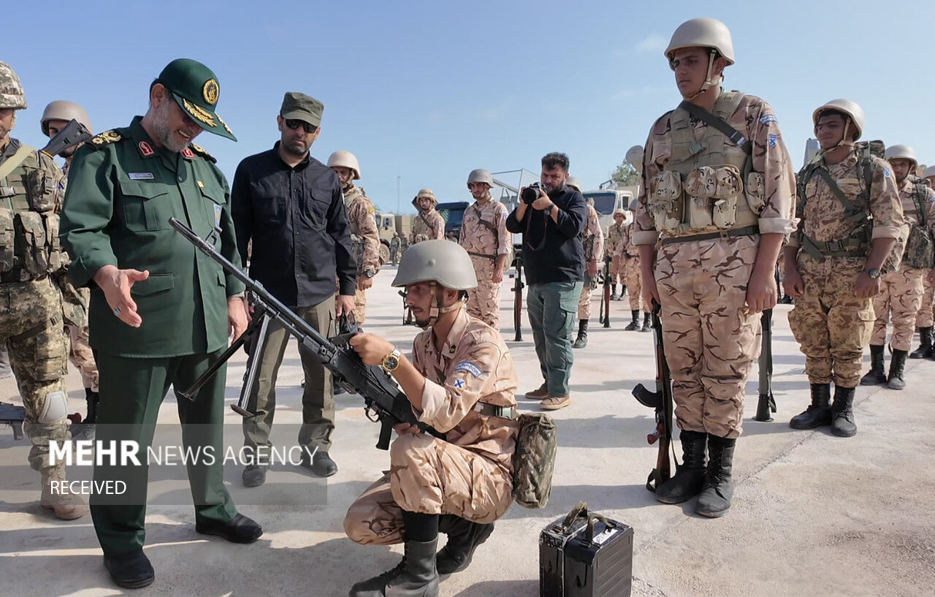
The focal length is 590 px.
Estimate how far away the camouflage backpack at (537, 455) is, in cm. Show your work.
Opposite edges: (540, 412), (527, 508)
True size ≈ 38.0 cm
Apparent size = √((540 − 527)² + (508 − 412)²) = 97 px
Depth = focal length × true size ÷ apparent size = 590 × 38.0 ÷ 97 = 231.1 cm
